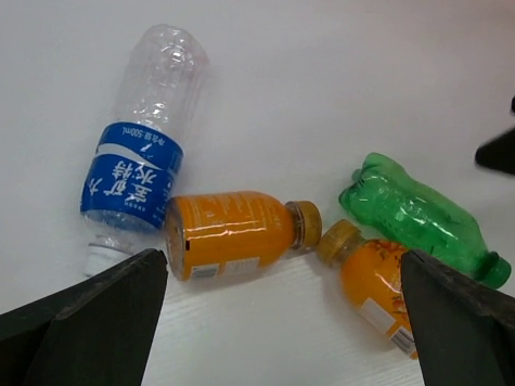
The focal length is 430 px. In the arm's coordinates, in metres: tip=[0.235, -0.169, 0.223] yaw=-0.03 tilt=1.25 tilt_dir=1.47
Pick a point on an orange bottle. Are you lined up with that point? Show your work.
Orange bottle: pixel (370, 262)
Where the gripper would land if lowered vertically: (242, 318)
Gap right in the image ≈ 0.092 m
Gap up in the image ≈ 0.038 m
Image right, in the arm's axes = (cos(yaw), sin(yaw)) = (cos(-0.03), sin(-0.03)) = (1.000, -0.030)
Image up, in the arm's axes = (-sin(yaw), cos(yaw)) = (0.030, 1.000)
Move = gap right · image right + gap up · image up = 0.092 · (1.000, -0.030) + 0.038 · (0.030, 1.000) = (0.093, 0.035) m
Goal = tip + move = (0.235, -0.169) + (0.093, 0.035) = (0.328, -0.134) m
Distance to move = √(0.093² + 0.035²) = 0.099 m
Lined up (within 0.02 m)? 0.099 ≥ 0.02, so no
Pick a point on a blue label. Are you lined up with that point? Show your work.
Blue label: pixel (134, 168)
Where the gripper would land if lowered vertically: (242, 318)
Gap right in the image ≈ -0.084 m
Gap up in the image ≈ 0.097 m
Image right, in the arm's axes = (cos(yaw), sin(yaw)) = (cos(-0.03), sin(-0.03)) = (1.000, -0.030)
Image up, in the arm's axes = (-sin(yaw), cos(yaw)) = (0.030, 1.000)
Move = gap right · image right + gap up · image up = -0.084 · (1.000, -0.030) + 0.097 · (0.030, 1.000) = (-0.081, 0.100) m
Goal = tip + move = (0.235, -0.169) + (-0.081, 0.100) = (0.154, -0.069) m
Distance to move = √((-0.081)² + 0.100²) = 0.129 m
Lined up (within 0.02 m)? 0.129 ≥ 0.02, so no
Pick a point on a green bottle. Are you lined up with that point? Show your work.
Green bottle: pixel (413, 215)
Where the gripper would land if lowered vertically: (242, 318)
Gap right in the image ≈ 0.135 m
Gap up in the image ≈ 0.081 m
Image right, in the arm's axes = (cos(yaw), sin(yaw)) = (cos(-0.03), sin(-0.03)) = (1.000, -0.030)
Image up, in the arm's axes = (-sin(yaw), cos(yaw)) = (0.030, 1.000)
Move = gap right · image right + gap up · image up = 0.135 · (1.000, -0.030) + 0.081 · (0.030, 1.000) = (0.137, 0.077) m
Goal = tip + move = (0.235, -0.169) + (0.137, 0.077) = (0.372, -0.092) m
Distance to move = √(0.137² + 0.077²) = 0.157 m
Lined up (within 0.02 m)? 0.157 ≥ 0.02, so no
